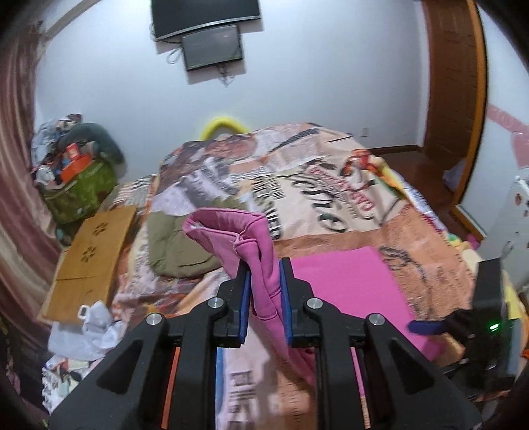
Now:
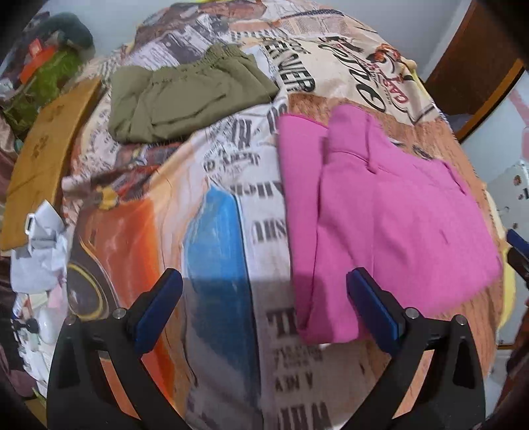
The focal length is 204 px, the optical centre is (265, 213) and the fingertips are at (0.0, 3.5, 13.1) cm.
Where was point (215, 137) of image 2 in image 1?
[219, 278]
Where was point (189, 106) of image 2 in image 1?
[201, 255]
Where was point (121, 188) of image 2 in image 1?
[160, 306]
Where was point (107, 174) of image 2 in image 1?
[150, 297]
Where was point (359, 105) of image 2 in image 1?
[319, 235]
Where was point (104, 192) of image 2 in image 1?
[149, 307]
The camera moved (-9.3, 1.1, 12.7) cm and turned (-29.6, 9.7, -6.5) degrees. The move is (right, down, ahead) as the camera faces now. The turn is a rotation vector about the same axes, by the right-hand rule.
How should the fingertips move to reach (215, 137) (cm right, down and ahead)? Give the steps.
In image 1: (219, 278)
Lens distortion: small
Without the rotation = (219, 278) rotated by (29.6, -9.7, 6.5) degrees = (180, 162)
Parallax in x = 180 - 215 = -35 px
Pixels from centre = 180 - 265 = -85 px
Depth = (focal length * move right - pixels from centre * move ahead) / parallax = (204 * (-9.3) - (-85) * 12.7) / (-35) = (-1897.2 - (-1079.5)) / (-35) = -817.7 / (-35) = 23.4 cm
Right of the camera ≈ -6.2 cm
Down from the camera ≈ -9.4 cm
Offset = (right, down, depth) - fingertips = (-6.2, -9.4, 23.4) - (0.0, 3.5, 13.1) = (-6.2, -12.9, 10.3) cm
Between the fingers? no
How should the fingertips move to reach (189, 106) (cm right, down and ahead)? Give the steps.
In image 1: (201, 255)
Lens distortion: too large to triangulate
Estimated depth ≈ 24.9 cm
Right of the camera ≈ -11.0 cm
Down from the camera ≈ -15.3 cm
Offset = (right, down, depth) - fingertips = (-11.0, -15.3, 24.9) - (0.0, 3.5, 13.1) = (-11.0, -18.8, 11.8) cm
Between the fingers? no
